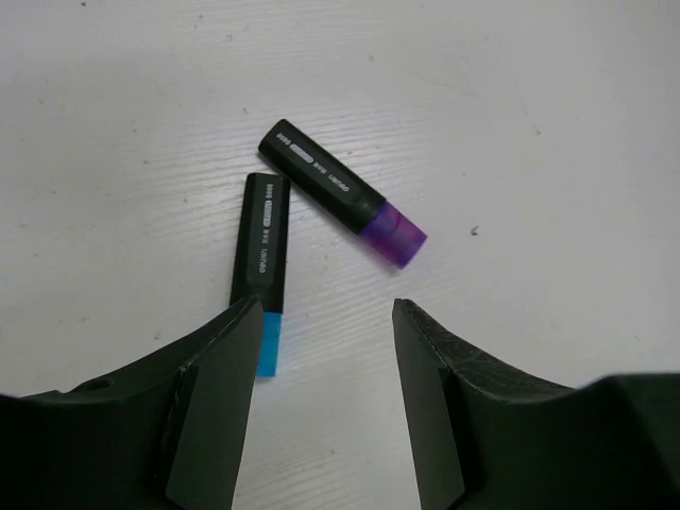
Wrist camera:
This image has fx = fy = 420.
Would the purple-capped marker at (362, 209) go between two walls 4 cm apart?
yes
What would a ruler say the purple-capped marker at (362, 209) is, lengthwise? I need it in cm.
10 cm
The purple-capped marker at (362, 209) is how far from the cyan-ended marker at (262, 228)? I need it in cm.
5 cm
